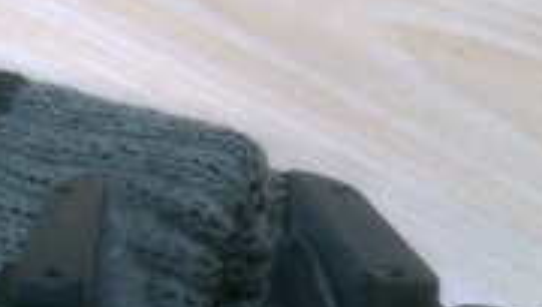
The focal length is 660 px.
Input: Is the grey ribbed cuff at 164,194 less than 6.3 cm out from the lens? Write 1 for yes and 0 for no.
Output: 0
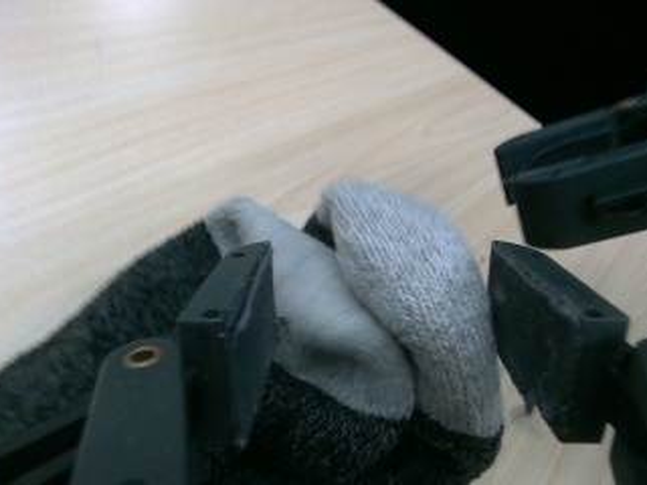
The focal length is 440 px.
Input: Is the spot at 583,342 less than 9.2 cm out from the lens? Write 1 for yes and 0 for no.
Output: 1
